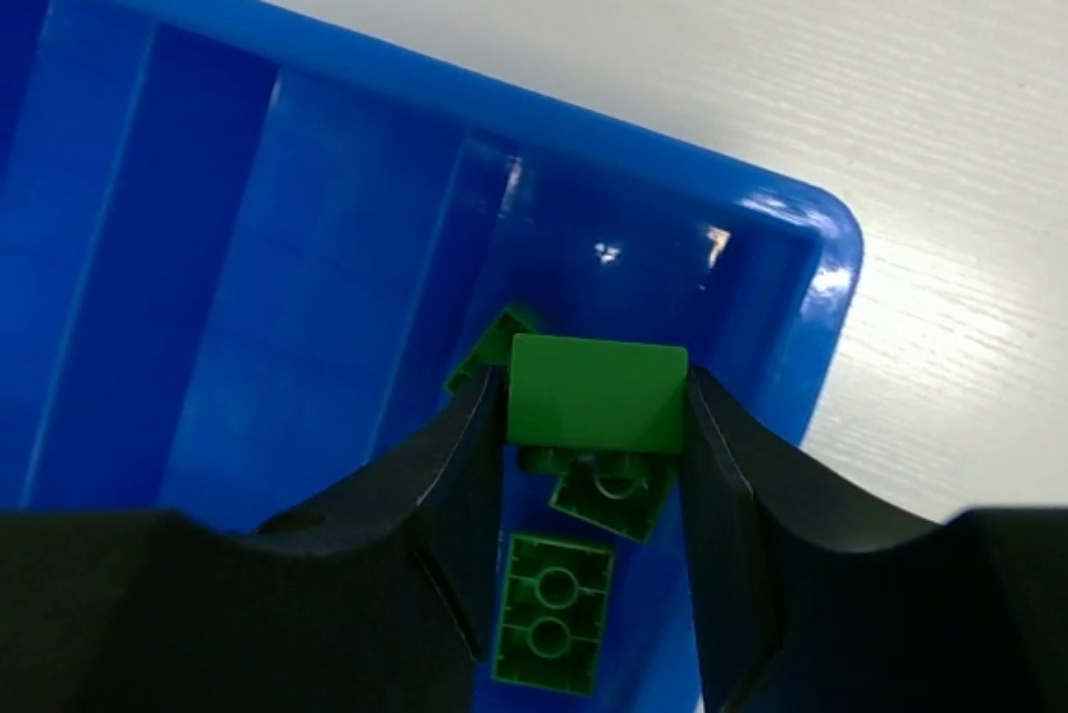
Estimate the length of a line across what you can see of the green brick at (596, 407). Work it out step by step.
True span: about 1.9 cm
Edges: (593, 451), (602, 342)
Span in pixels = sqrt((602 - 593)^2 + (451 - 342)^2) = 109 px
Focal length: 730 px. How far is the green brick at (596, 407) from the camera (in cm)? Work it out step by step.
Distance = focal length * true span / span in pixels = 730 * 1.9 / 109 = 12.7 cm
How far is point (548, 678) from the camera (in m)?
0.217
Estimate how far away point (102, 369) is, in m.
0.199
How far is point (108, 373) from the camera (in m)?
0.202
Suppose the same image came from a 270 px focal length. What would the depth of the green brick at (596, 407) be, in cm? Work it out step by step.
Distance = focal length * true span / span in pixels = 270 * 1.9 / 109 = 4.7 cm
